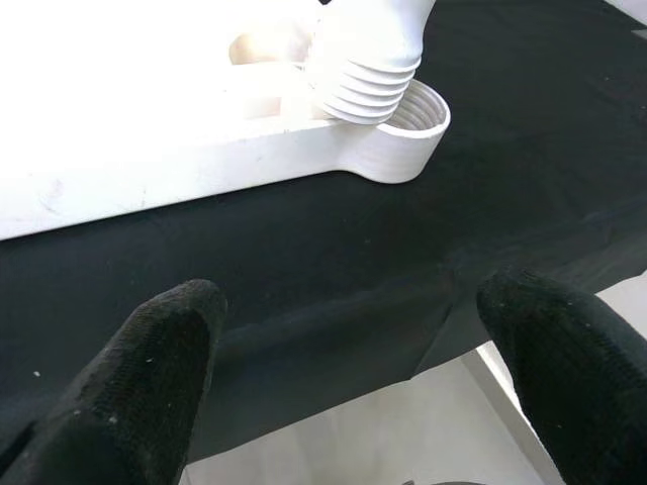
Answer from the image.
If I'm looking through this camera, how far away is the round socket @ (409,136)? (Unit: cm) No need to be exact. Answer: 24 centimetres
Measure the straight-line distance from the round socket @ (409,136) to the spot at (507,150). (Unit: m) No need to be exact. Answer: 0.13 metres
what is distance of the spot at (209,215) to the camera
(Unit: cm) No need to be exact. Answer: 24 centimetres
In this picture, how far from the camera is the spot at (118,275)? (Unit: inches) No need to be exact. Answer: 8 inches
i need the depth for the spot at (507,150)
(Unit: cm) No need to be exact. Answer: 33 centimetres
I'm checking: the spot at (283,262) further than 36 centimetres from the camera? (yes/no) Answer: no
